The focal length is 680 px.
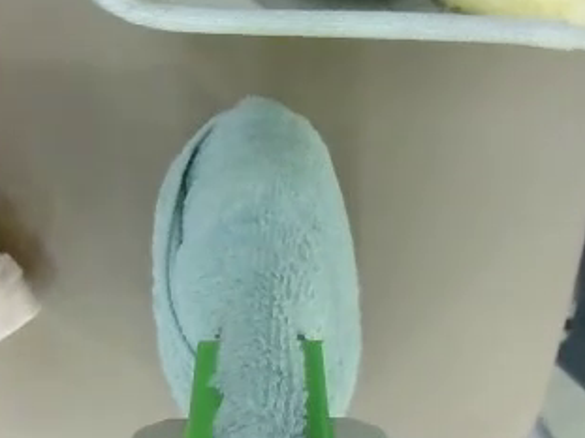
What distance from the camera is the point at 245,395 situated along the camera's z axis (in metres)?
0.124

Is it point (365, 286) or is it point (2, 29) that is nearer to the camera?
point (2, 29)

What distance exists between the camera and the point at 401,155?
1.143 ft

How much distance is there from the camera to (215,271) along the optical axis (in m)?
0.156

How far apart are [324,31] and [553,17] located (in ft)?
0.376

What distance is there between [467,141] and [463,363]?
0.460 ft

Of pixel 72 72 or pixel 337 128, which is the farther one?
pixel 337 128

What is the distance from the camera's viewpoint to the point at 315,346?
140mm

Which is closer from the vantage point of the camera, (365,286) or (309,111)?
(309,111)

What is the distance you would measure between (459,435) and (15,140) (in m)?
0.326

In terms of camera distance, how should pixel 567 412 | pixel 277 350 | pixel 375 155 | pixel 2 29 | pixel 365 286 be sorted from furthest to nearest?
pixel 567 412
pixel 365 286
pixel 375 155
pixel 2 29
pixel 277 350

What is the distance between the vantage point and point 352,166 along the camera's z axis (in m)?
0.348

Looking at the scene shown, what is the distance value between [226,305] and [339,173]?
8.26 inches

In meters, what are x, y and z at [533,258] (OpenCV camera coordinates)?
(0.140, 0.023, 0.381)

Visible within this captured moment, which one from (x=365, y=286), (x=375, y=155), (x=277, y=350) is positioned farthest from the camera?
(x=365, y=286)

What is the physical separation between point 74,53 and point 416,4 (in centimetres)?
16.2

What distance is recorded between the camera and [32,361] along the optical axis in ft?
1.226

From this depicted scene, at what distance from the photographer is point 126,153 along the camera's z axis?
33.2 centimetres

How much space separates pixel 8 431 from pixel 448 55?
0.342 m

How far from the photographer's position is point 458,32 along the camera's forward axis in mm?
183

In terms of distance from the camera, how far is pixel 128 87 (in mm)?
319

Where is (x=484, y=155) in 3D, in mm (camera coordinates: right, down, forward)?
(102, -33, 353)

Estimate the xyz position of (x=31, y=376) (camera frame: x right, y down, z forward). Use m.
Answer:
(-0.154, 0.095, 0.378)
